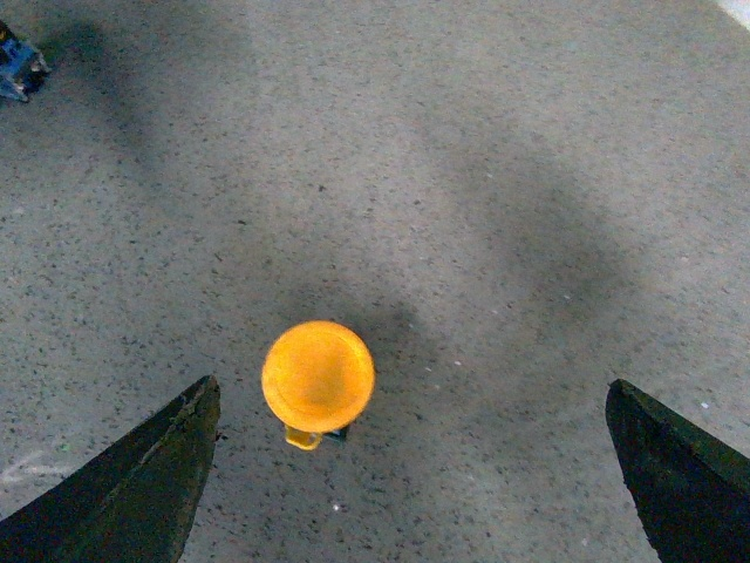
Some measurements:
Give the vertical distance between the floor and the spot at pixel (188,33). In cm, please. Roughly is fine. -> 0
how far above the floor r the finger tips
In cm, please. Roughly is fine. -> 12
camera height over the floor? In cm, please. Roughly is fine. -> 22
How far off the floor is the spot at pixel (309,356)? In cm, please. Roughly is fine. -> 7
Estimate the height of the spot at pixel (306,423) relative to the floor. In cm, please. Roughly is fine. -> 7
